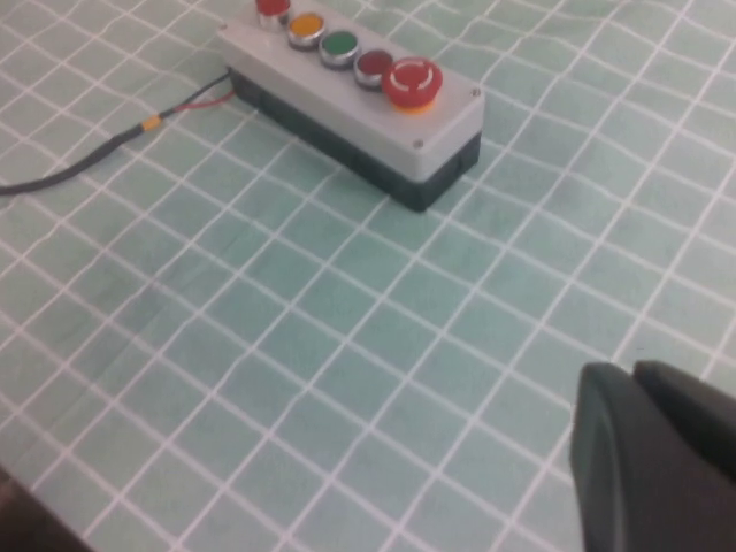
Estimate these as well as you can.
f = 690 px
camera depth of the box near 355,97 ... 19 inches
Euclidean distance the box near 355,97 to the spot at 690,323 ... 10 inches
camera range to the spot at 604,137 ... 20 inches
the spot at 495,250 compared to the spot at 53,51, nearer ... The spot at 495,250
